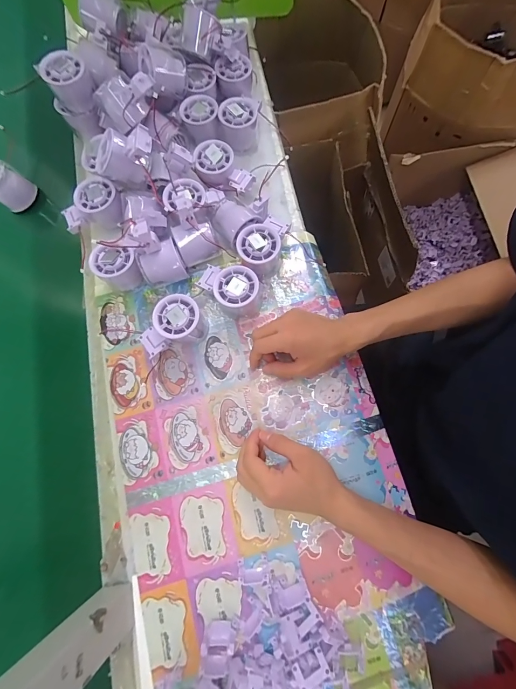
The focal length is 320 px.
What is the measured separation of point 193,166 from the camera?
46.8cm

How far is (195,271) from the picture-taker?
486 millimetres

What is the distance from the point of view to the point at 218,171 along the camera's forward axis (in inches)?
18.56

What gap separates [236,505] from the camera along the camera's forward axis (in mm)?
400

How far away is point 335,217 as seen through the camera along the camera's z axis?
2.304 feet

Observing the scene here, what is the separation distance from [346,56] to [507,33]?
48.5 cm

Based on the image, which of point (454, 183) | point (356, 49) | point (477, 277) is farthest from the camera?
point (454, 183)

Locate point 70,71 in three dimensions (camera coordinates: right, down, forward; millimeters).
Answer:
(-252, -373, 460)

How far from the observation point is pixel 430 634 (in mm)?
351

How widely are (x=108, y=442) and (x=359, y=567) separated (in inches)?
13.75

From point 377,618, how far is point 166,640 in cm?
23.8

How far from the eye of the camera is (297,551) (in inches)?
14.98

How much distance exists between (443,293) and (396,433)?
0.877ft

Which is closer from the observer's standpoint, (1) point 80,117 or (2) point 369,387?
(2) point 369,387

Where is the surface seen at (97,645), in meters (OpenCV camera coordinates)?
(-0.147, 0.282, 0.315)

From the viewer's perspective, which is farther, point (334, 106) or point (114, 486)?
point (334, 106)

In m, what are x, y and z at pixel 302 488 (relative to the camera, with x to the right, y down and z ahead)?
(0.049, 0.153, 0.338)

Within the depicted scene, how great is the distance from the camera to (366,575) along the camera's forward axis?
1.202 ft

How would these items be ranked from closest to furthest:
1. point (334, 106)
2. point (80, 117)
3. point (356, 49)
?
point (80, 117)
point (334, 106)
point (356, 49)

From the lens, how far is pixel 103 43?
50.4 cm

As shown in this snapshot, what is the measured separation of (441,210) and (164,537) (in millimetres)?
1206

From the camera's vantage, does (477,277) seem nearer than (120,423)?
Yes

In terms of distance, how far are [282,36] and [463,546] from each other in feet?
3.974
